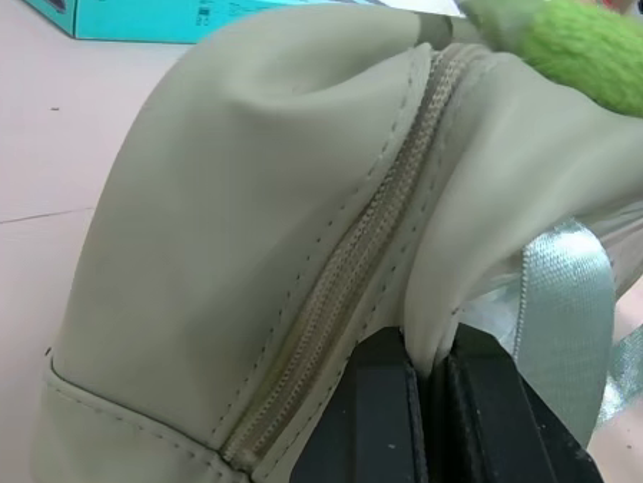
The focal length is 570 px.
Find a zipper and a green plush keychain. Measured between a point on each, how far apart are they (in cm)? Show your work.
Zipper: at (334, 297), depth ≈ 10.3 cm
Green plush keychain: at (589, 48), depth ≈ 11.8 cm
Gap in the image plane ≈ 7.4 cm
Depth gap = 11.8 − 10.3 = 1.5 cm
Straight-line distance = √(gap in the image plane² + depth gap²) = √(7.4² + 1.5²) = 7.6 cm
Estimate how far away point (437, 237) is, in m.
0.090
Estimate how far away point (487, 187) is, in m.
0.091
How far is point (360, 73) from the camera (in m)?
0.105
